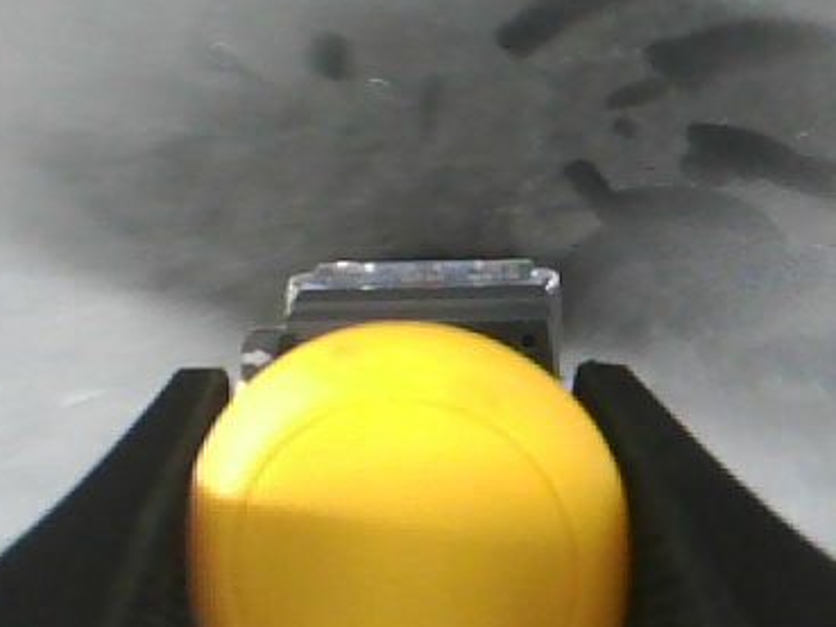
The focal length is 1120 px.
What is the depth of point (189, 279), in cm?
18.0
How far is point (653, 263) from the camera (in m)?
0.178
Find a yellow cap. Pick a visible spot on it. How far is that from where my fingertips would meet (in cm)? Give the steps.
Where the fingertips would meet: at (400, 452), depth ~ 12.0 cm
Yellow cap: at (406, 535), depth ~ 9.4 cm
Forward = object depth - fingertip depth = 9.4 - 12.0 = -2.6 cm
Right of the fingertips ~ 0.0 cm
Down from the fingertips ~ 0.0 cm
Straight-line distance = sqrt(forward**2 + right**2 + down**2) = sqrt((-2.6)**2 + 0.0**2 + 0.0**2) = 2.6 cm
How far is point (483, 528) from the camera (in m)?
0.095
